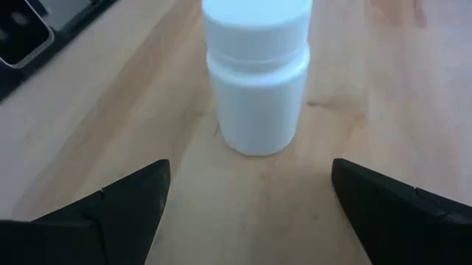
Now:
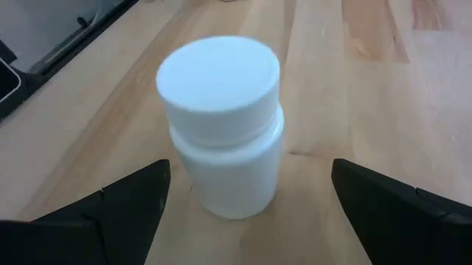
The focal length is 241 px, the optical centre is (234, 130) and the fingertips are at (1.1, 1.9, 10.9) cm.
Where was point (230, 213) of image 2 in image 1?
[250, 149]
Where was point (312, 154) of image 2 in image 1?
[329, 106]
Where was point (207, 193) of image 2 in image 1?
[232, 125]
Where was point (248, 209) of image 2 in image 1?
[268, 146]
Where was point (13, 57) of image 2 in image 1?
[44, 11]
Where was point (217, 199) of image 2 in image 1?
[240, 131]
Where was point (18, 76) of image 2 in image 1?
[49, 28]
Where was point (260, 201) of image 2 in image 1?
[280, 139]
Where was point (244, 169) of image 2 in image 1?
[269, 94]
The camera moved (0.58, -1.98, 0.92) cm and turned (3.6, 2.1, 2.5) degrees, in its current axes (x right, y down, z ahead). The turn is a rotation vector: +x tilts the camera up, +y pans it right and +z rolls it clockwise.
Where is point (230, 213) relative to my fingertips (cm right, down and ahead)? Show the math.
In image 1: (250, 149)
Lens distortion: small
With the camera's turn undone = (250, 149) rotated by (-3.6, -2.1, -2.5) degrees = (242, 164)
Disparity in y = 164 - 213 = -49 px
Pixels from centre = 164 - 130 = 34 px
Depth = (focal length * move down - pixels from centre * move ahead) / disparity = (241 * (-1.98) - 34 * 0.92) / (-49) = (-477.18 - 31.28) / (-49) = -508.46 / (-49) = 10.4 cm
Right of the camera = (x - centre x) * depth / focal length = (230 - 234) * 10.4 / 241 = -0.2 cm
Down from the camera = (y - centre y) * depth / focal length = (213 - 130) * 10.4 / 241 = 3.6 cm
Offset = (right, down, depth) - fingertips = (-0.2, 3.6, 10.4) - (1.1, 1.9, 10.9) = (-1.3, 1.7, -0.5) cm
Would the fingertips close on that exact spot? maybe
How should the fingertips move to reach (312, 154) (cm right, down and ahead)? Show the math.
In image 1: (329, 106)
Lens distortion: small
With the camera's turn undone = (329, 106) rotated by (-3.6, -2.1, -2.5) degrees = (318, 118)
Disparity in y = 118 - 154 = -36 px
Pixels from centre = 118 - 130 = -12 px
Depth = (focal length * move down - pixels from centre * move ahead) / disparity = (241 * (-1.98) - (-12) * 0.92) / (-36) = (-477.18 - (-11.04)) / (-36) = -466.14 / (-36) = 12.9 cm
Right of the camera = (x - centre x) * depth / focal length = (312 - 234) * 12.9 / 241 = 4.2 cm
Down from the camera = (y - centre y) * depth / focal length = (154 - 130) * 12.9 / 241 = 1.3 cm
Offset = (right, down, depth) - fingertips = (4.2, 1.3, 12.9) - (1.1, 1.9, 10.9) = (3.1, -0.6, 2.0) cm
Would the fingertips close on that exact spot? no
